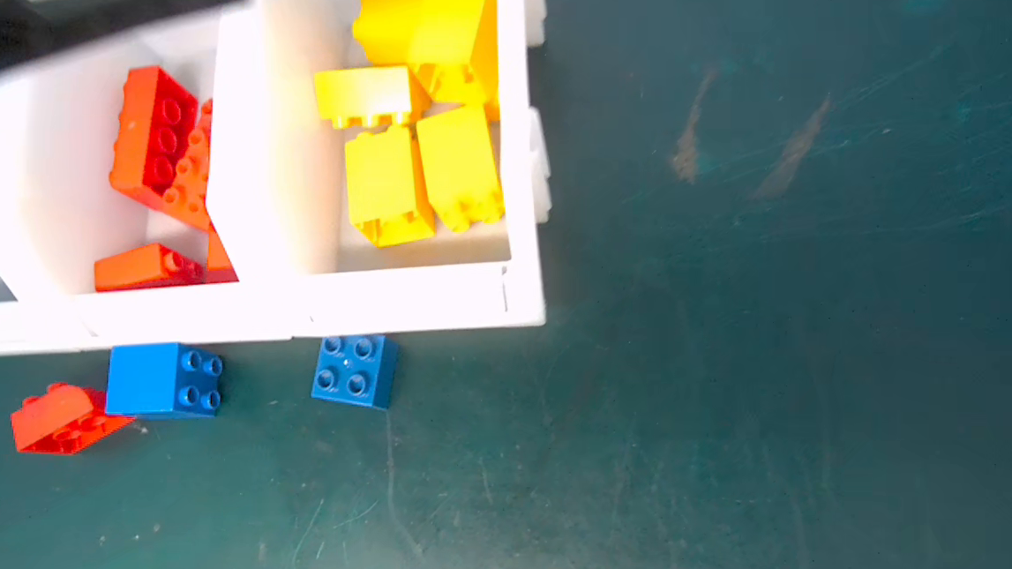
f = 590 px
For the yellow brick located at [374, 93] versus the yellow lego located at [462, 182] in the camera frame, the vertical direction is up.
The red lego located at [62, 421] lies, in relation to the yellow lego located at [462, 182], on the left side of it in the image.
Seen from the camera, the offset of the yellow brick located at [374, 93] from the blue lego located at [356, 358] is 0.008 meters right, 0.117 meters up and 0.003 meters forward.
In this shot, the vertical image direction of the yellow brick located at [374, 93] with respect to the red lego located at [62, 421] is up.
